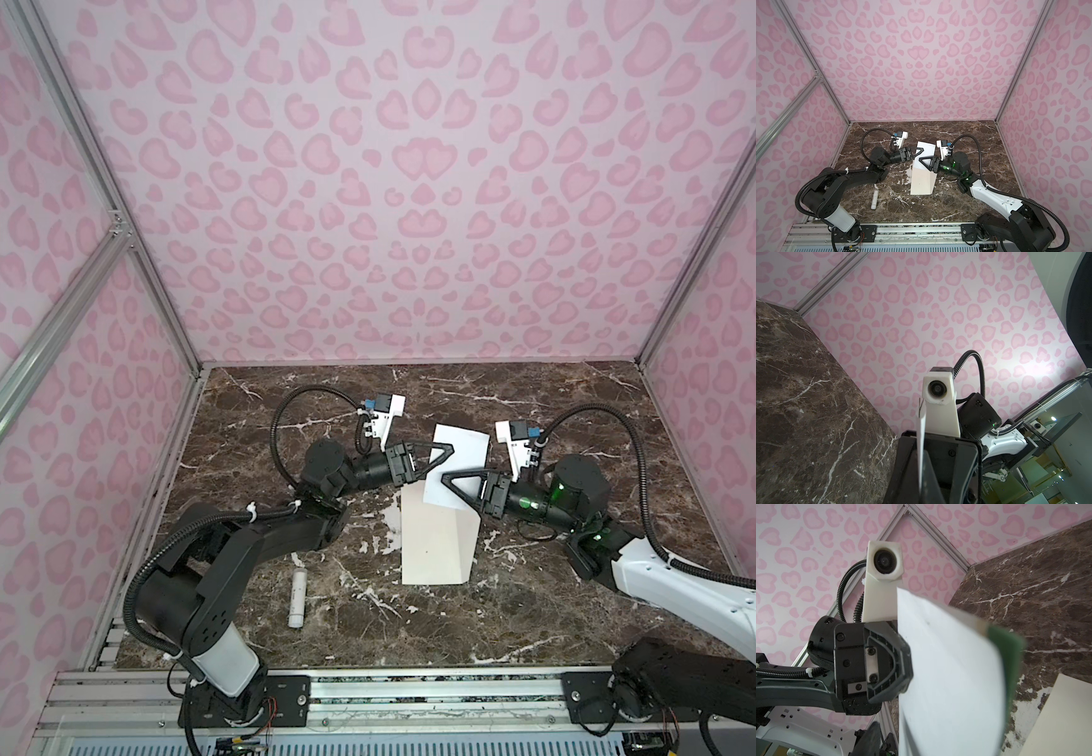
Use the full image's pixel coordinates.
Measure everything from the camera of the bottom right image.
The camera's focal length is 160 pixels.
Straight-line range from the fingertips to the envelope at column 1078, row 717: 10.2 inches.
